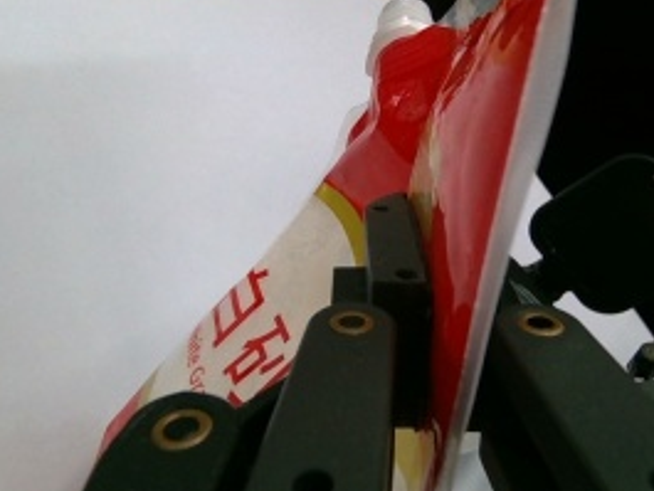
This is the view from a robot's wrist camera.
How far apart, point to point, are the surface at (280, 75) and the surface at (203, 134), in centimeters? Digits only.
9.4
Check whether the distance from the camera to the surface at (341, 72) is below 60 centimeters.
Yes.
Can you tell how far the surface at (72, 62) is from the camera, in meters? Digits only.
0.272
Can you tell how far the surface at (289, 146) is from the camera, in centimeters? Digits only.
34.1
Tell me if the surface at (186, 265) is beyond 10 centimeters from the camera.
Yes.
